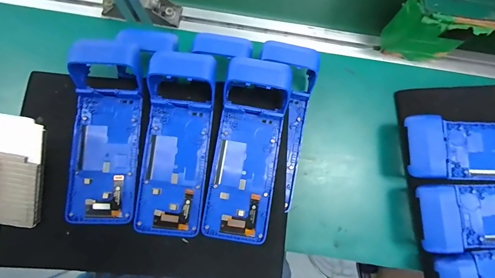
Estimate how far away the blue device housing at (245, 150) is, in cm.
34.2
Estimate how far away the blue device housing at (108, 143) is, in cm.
33.6
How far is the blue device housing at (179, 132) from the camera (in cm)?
34.1
